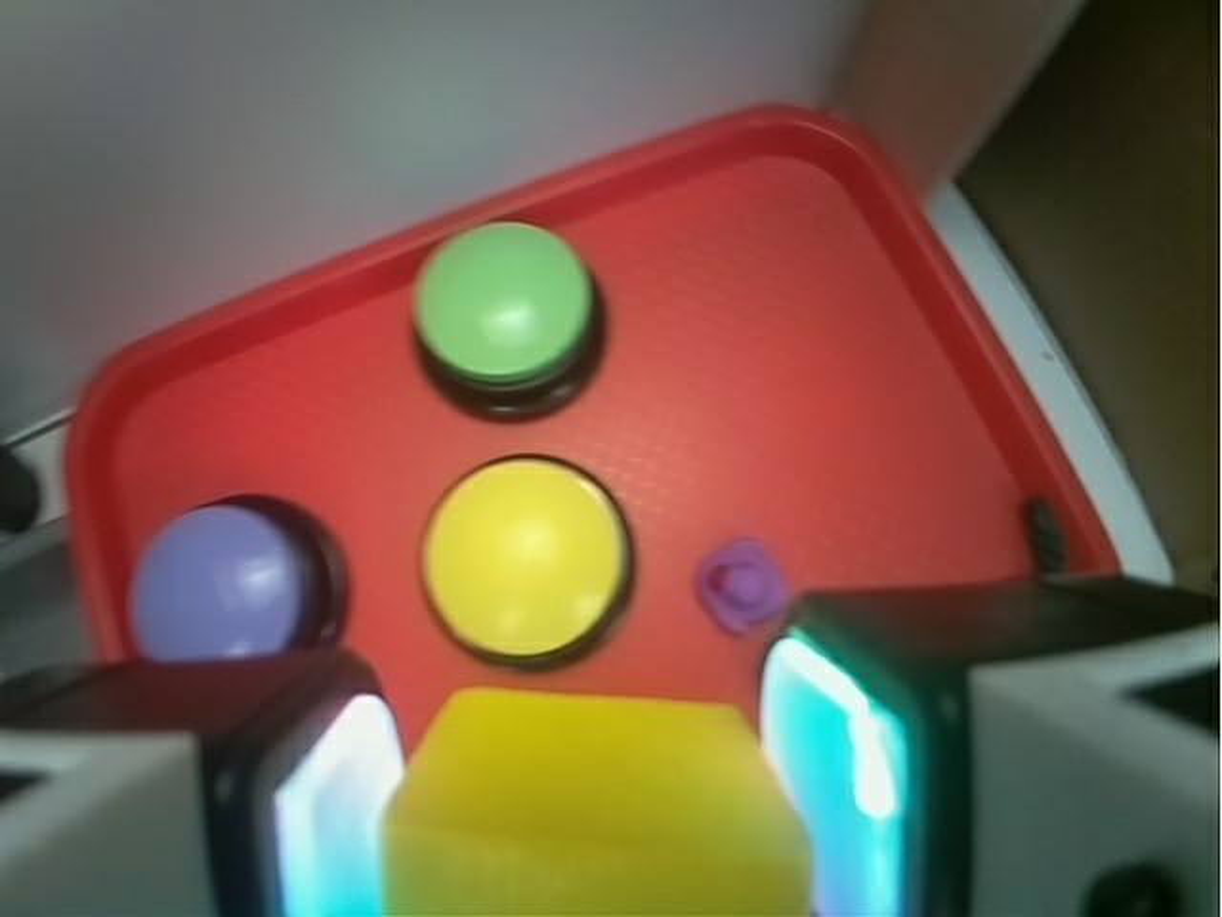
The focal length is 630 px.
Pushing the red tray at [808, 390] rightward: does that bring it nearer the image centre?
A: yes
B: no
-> B
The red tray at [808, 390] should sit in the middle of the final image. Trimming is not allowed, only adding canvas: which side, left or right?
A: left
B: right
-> B
